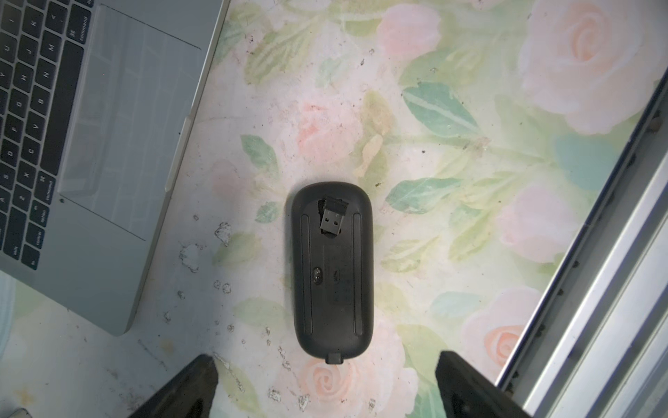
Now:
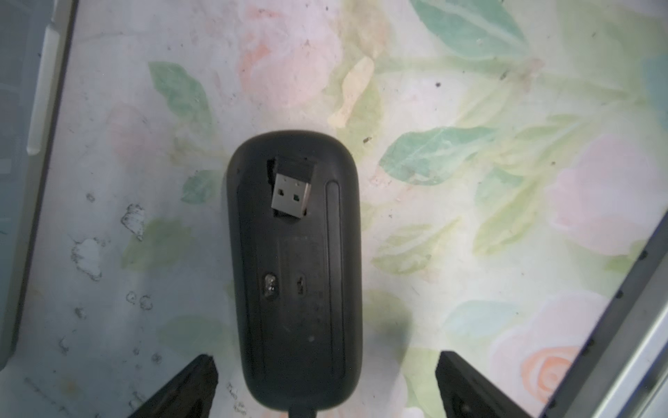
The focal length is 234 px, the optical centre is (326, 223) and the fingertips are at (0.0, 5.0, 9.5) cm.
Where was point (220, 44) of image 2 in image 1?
[286, 125]
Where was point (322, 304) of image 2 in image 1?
[349, 288]
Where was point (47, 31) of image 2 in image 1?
[185, 120]
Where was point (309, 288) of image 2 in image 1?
[341, 277]
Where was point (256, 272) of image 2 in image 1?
[309, 266]
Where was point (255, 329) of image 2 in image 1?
[307, 302]
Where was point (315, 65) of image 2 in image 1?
[345, 138]
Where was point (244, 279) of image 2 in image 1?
[301, 270]
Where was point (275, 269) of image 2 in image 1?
[320, 265]
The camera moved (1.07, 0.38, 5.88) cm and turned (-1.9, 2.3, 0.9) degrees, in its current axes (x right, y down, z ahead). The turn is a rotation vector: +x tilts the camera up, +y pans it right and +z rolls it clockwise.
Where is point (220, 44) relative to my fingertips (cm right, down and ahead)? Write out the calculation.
Match in image 1: (286, 125)
Lens distortion: small
With the camera's turn undone = (286, 125) rotated by (1.9, -2.3, -0.9) degrees = (274, 116)
Shift in y = 116 - 44 = 72 px
Pixels from centre = 116 - 223 = -107 px
Depth = (focal length * move down - pixels from centre * move ahead) / shift = (234 * 0.38 - (-107) * 5.88) / 72 = (88.92 - (-629.16)) / 72 = 718.08 / 72 = 10.0 cm
Right of the camera ~ -4.5 cm
Down from the camera ~ -7.2 cm
From the fingertips = (right, down, depth) - fingertips = (-4.5, -7.2, 10.0) - (0.0, 5.0, 9.5) = (-4.5, -12.2, 0.5) cm
Between the fingers? no
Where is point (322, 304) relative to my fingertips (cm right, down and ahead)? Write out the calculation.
Match in image 1: (349, 288)
Lens distortion: small, but non-square pixels can throw off triangulation
Estimated depth ~ 9.3 cm
Right of the camera ~ -0.2 cm
Down from the camera ~ 3.0 cm
From the fingertips = (right, down, depth) - fingertips = (-0.2, 3.0, 9.3) - (0.0, 5.0, 9.5) = (-0.2, -2.0, -0.2) cm
Between the fingers? no
